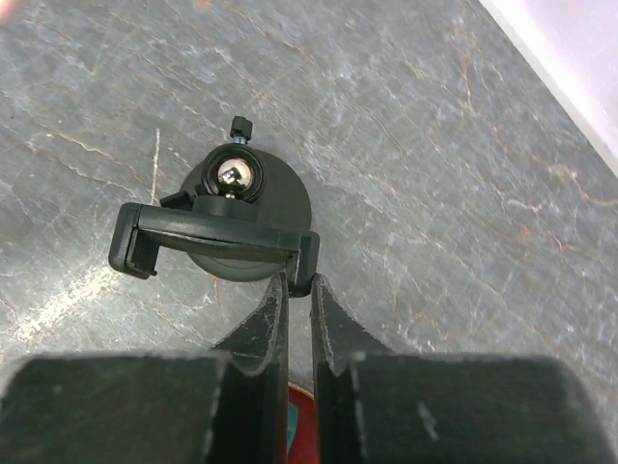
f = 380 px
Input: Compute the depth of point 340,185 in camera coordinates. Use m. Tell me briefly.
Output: I'd say 0.350 meters.
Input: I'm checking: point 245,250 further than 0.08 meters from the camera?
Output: yes
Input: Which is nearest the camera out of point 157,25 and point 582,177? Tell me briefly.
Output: Pretty sure it's point 157,25.
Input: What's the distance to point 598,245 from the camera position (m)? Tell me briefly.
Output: Estimated at 0.389 meters.
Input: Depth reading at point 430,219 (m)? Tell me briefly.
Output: It's roughly 0.360 meters from the lens.
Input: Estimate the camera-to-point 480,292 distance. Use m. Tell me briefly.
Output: Estimated at 0.357 meters.
